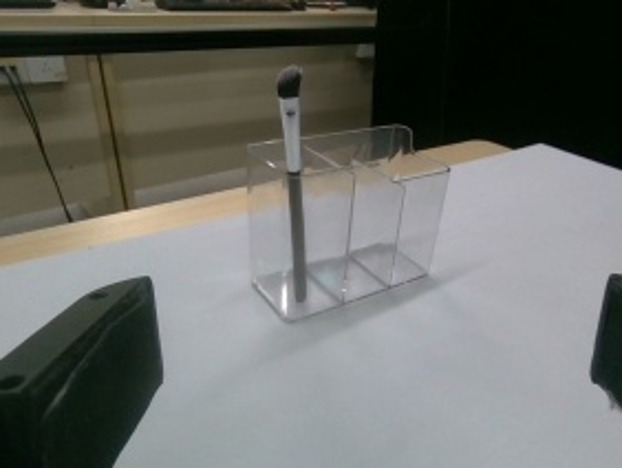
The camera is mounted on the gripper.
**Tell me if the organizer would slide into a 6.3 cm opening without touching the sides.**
No.

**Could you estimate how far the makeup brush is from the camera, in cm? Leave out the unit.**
22.1

